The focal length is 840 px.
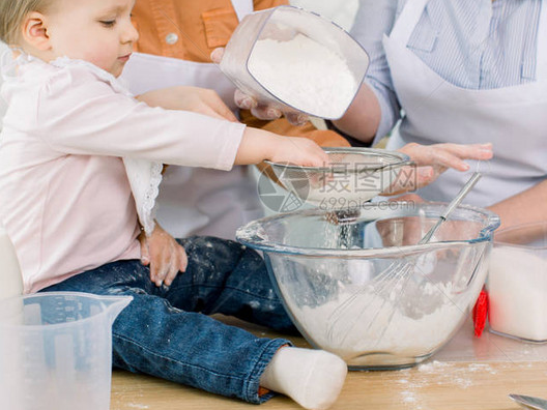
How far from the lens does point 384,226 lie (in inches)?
44.0

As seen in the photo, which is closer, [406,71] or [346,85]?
[346,85]

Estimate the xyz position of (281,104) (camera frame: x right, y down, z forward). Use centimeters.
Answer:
(1, -13, 109)

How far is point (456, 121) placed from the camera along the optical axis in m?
1.47

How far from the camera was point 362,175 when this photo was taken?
1038mm

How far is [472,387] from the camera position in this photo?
0.91 meters

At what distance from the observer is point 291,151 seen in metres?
1.03

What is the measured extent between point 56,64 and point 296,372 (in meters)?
0.50

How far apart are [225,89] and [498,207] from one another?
51 cm

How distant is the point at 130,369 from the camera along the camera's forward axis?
983mm

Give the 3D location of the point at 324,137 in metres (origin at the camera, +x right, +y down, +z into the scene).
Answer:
(0.08, -0.11, 1.39)

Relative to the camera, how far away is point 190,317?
99 cm

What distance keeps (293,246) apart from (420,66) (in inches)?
24.1

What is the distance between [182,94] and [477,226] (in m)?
0.45

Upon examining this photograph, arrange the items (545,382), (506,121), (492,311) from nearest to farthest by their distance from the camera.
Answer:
1. (545,382)
2. (492,311)
3. (506,121)

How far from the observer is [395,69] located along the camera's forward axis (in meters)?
1.49

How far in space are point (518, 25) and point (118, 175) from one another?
2.40 ft

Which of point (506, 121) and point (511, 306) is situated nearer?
point (511, 306)

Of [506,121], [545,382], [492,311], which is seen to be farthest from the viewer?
[506,121]

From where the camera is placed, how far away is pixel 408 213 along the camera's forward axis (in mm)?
1119

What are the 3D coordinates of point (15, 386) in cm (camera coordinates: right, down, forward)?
(-23, 16, 78)

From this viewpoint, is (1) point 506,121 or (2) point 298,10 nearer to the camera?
(2) point 298,10

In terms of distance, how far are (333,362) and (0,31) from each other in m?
0.62
